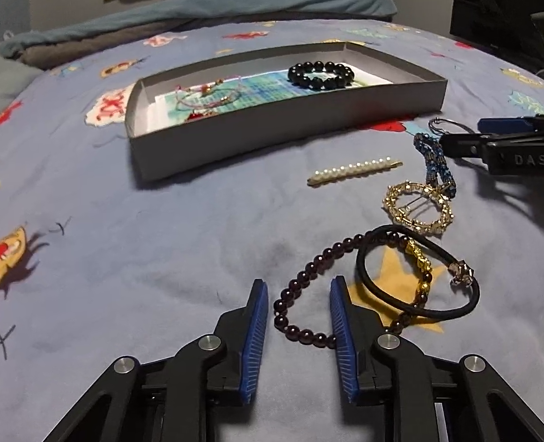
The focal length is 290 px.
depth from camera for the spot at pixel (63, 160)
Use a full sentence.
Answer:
The distance from the camera to the spot at pixel (63, 160) is 8.9 inches.
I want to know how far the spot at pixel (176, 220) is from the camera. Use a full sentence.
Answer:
From the viewpoint of this photo, the spot at pixel (176, 220) is 6.2 inches away.
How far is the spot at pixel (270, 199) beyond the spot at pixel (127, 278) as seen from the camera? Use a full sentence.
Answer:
Along the optical axis, the spot at pixel (270, 199) lies beyond the spot at pixel (127, 278) by 1.5 inches.
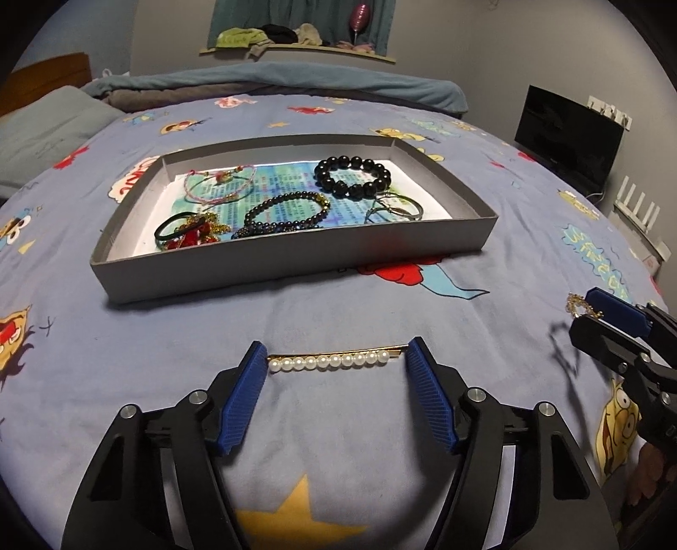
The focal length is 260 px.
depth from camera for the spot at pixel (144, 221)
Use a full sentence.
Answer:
The distance from the camera to the spot at pixel (144, 221) is 7.2 inches.
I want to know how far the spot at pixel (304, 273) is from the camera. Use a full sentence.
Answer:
From the viewpoint of this photo, the spot at pixel (304, 273) is 6.2 inches away.
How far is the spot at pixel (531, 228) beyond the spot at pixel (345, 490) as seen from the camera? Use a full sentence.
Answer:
Along the optical axis, the spot at pixel (531, 228) lies beyond the spot at pixel (345, 490) by 6.6 inches.
